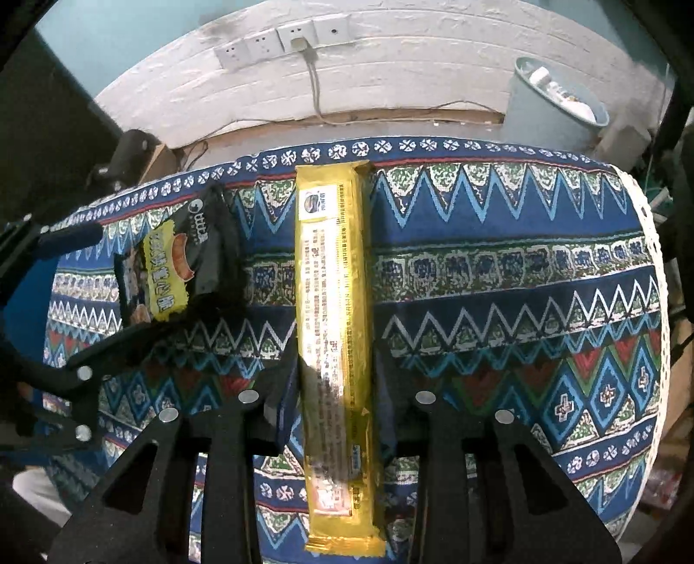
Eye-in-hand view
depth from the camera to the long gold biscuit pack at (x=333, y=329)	0.103m.
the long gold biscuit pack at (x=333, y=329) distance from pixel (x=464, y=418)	0.059m.
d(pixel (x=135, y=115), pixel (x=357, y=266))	0.979m.
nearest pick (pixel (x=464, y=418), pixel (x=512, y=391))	Pixel (x=464, y=418).
